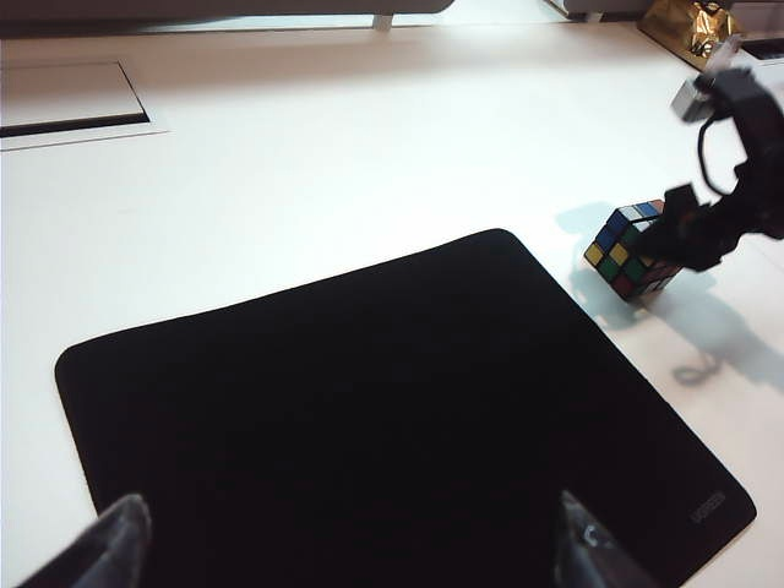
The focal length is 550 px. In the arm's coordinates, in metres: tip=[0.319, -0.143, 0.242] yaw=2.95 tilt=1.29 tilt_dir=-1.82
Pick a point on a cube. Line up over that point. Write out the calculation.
Cube: at (632, 275)
Going straight down, the gripper lands: below the image
Error right in the image: about 0.241 m
Error up in the image: about 0.307 m
Image right, in the arm's axes = (cos(yaw), sin(yaw)) = (cos(2.95), sin(2.95)) = (-0.982, 0.190)
Image up, in the arm's axes = (-sin(yaw), cos(yaw)) = (-0.190, -0.982)
Move = error right * image right + error up * image up = 0.241 * (-0.982, 0.190) + 0.307 * (-0.190, -0.982) = (-0.295, -0.256) m
New position = tip + move = (0.319, -0.143) + (-0.295, -0.256) = (0.024, -0.399) m
Distance to move = sqrt((-0.295)^2 + (-0.256)^2) = 0.391 m
Lined up already (within 0.02 m)? 0.391 >= 0.02, so no
